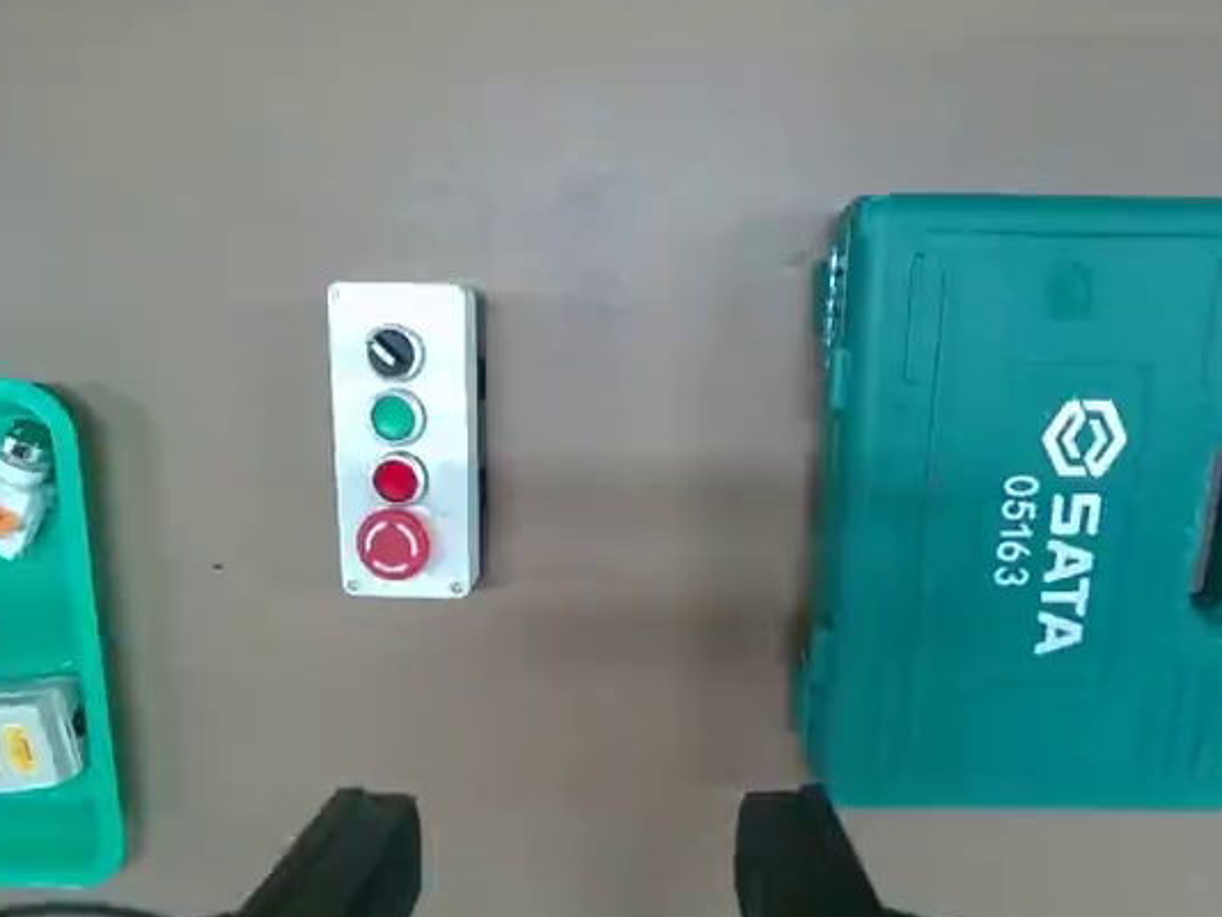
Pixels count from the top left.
Query: Would the red emergency stop button at (390, 535) go between two walls 2.8 inches apart? True or false?
Result: true
